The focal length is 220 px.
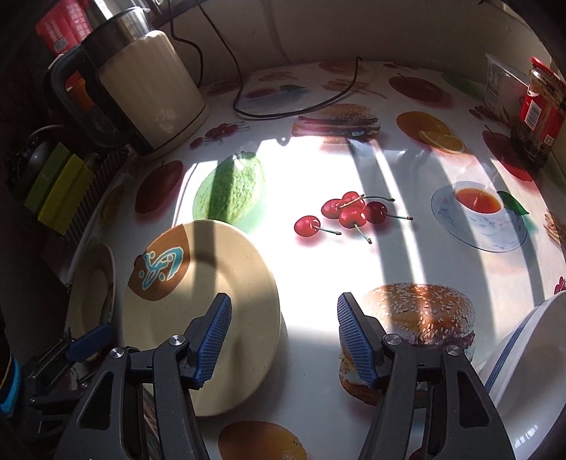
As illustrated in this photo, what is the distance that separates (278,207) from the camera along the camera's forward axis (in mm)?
174

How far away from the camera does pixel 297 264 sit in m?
0.149

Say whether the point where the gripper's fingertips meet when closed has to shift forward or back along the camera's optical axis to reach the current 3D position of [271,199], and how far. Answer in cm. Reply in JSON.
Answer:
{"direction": "forward", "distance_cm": 5.0}

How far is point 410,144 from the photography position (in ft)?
0.550

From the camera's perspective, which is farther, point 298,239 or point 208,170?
point 208,170

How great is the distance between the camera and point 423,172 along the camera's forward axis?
5.98 inches

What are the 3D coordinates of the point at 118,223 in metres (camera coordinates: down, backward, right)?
(-0.023, -0.238, -0.228)

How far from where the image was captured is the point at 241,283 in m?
0.142

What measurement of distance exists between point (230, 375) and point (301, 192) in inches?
5.72

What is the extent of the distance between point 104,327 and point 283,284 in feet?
0.545

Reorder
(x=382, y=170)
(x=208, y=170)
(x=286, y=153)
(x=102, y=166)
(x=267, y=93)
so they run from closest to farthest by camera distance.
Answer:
(x=382, y=170) < (x=286, y=153) < (x=208, y=170) < (x=267, y=93) < (x=102, y=166)

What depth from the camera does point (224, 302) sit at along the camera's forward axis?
108 millimetres

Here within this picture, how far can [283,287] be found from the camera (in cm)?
14.5

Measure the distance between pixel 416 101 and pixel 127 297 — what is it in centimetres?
38.5

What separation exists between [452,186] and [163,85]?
34.9 centimetres

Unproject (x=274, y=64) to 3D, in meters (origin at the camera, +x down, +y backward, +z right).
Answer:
(-0.346, -0.325, -0.017)

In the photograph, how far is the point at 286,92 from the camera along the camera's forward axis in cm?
25.9

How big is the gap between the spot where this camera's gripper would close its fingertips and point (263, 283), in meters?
0.017

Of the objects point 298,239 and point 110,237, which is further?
point 110,237

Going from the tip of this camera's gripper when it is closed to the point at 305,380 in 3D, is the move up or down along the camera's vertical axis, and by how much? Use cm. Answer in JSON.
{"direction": "down", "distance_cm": 5.1}

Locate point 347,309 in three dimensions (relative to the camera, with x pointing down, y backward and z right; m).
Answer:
(0.032, -0.094, 0.030)

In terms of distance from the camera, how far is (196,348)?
0.071 metres

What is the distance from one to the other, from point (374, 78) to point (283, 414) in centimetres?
39.8

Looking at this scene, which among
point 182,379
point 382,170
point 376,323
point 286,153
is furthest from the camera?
point 286,153

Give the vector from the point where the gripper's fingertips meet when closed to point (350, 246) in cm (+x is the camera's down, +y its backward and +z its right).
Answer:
(-3.3, -1.5, 4.5)

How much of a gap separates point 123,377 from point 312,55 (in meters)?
0.479

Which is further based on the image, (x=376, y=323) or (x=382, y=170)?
(x=382, y=170)
